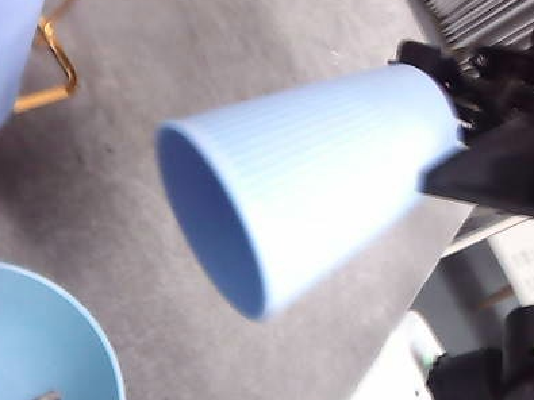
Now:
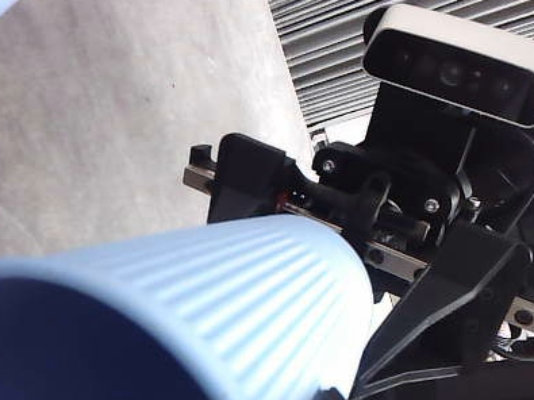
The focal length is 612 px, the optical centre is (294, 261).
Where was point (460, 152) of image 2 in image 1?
moved
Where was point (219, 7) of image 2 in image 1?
[343, 6]
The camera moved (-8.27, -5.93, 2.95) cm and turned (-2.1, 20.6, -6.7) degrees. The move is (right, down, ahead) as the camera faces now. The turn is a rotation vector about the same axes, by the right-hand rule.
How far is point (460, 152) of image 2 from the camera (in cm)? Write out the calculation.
In image 1: it moved, so can't triangulate
Estimated depth ~ 23.9 cm
